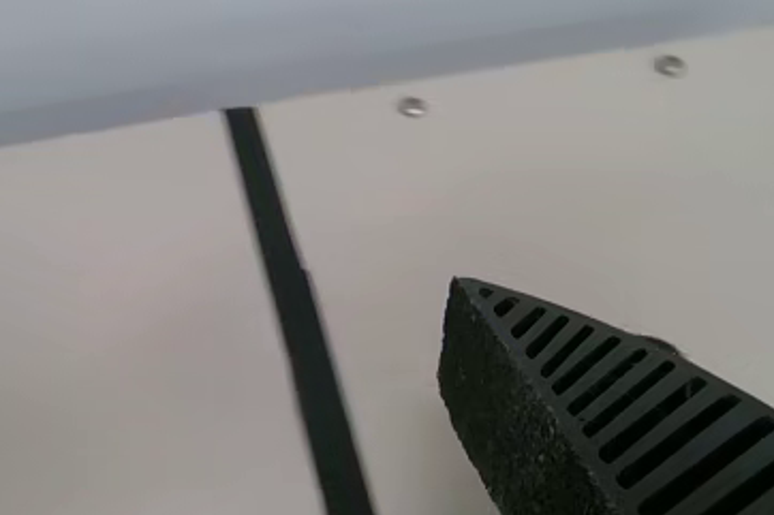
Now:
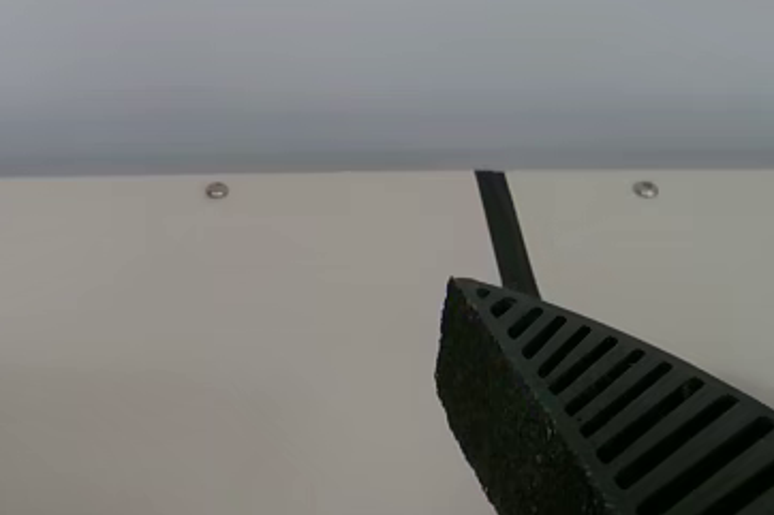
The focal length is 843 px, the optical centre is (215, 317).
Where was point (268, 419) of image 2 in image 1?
[5, 484]
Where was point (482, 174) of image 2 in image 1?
[230, 112]
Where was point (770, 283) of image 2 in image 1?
[560, 203]
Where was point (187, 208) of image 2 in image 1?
out of view
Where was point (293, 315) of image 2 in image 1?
[29, 336]
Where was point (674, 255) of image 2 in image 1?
[457, 185]
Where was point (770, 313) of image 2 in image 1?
[562, 242]
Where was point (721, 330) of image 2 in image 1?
[512, 272]
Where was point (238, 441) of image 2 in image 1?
out of view
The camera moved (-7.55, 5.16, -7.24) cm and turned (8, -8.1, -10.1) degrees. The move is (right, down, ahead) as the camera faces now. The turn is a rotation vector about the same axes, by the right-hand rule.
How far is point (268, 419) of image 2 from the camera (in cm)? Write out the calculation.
Same point in image 1: (5, 484)
Lens distortion: small
Without the rotation = (5, 484) rotated by (-8, 8.1, 10.1) degrees = (86, 574)
Disparity in x = 86 − 268 = -182 px
Pixels from centre = 86 − 215 = -129 px
Depth = (focal length × move right − pixels from centre × move ahead) ÷ disparity = (843 × (-7.55) − (-129) × (-7.24)) ÷ (-182) = (-6364.65 − 933.96) ÷ (-182) = -7298.61 ÷ (-182) = 40.1 cm
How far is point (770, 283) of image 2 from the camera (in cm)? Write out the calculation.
Same point in image 1: (560, 203)
Lens distortion: too large to triangulate
Depth ≈ 43.8 cm
